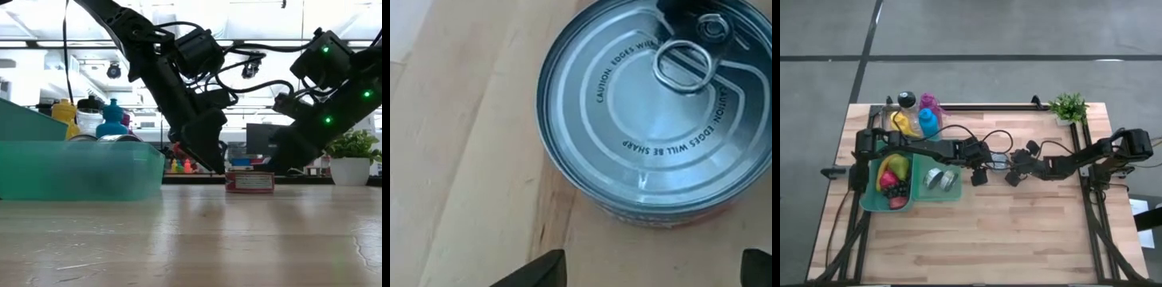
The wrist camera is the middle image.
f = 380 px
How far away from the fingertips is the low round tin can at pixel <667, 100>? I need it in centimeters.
5.2

